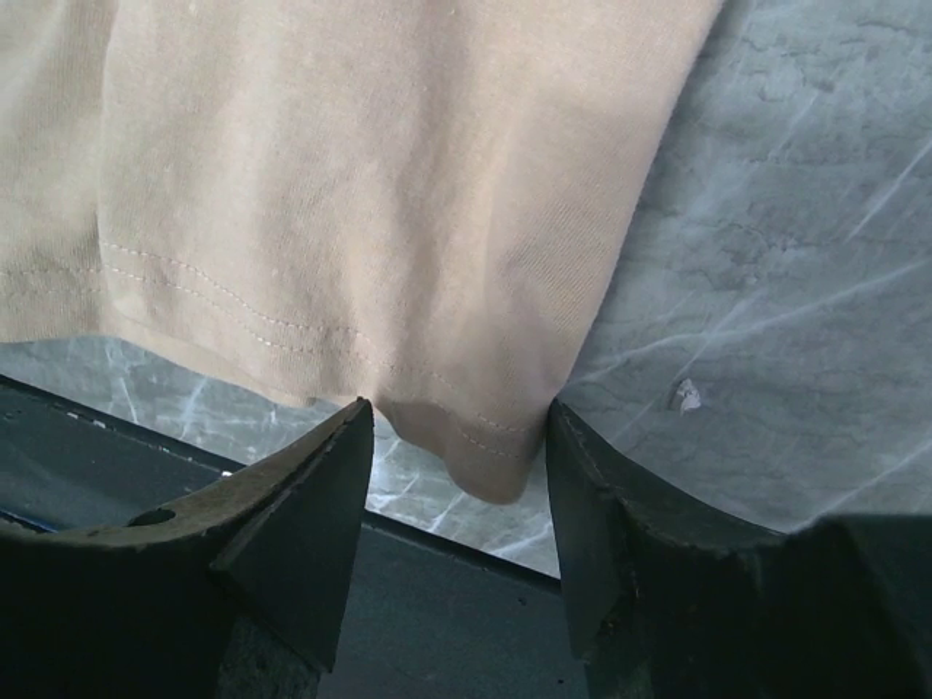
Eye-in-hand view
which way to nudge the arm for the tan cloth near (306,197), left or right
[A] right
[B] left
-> B
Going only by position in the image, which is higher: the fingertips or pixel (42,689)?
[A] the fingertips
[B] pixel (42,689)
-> A
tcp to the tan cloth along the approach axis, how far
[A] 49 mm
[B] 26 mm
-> B
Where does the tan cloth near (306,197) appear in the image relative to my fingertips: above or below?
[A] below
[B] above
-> B
